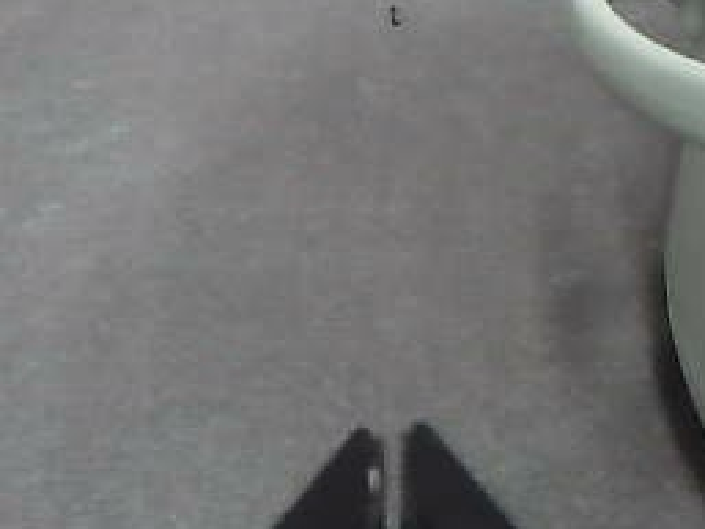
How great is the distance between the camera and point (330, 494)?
11.2 centimetres

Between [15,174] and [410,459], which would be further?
[15,174]

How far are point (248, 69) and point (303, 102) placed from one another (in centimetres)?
3.2

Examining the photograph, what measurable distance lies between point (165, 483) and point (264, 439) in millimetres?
25

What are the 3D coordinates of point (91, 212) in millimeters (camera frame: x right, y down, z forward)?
(-78, -16, 375)

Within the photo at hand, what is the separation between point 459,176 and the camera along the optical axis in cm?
38.3

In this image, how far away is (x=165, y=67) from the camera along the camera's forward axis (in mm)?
447

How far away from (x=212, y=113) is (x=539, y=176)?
11.5 cm

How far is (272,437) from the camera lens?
29.9 centimetres

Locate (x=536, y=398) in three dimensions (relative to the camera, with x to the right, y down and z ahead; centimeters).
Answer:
(4.5, 3.3, 30.5)

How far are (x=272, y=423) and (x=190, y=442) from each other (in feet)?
0.064

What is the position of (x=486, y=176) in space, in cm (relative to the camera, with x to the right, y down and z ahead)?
(4.2, -2.7, 38.2)

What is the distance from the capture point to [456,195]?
0.374 metres

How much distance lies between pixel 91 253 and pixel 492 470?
13.7 cm

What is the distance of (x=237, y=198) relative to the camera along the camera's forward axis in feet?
1.239

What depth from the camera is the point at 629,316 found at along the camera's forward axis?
327mm

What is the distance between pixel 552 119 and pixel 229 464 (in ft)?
0.579

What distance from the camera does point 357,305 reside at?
0.335m

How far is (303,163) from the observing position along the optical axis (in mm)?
392
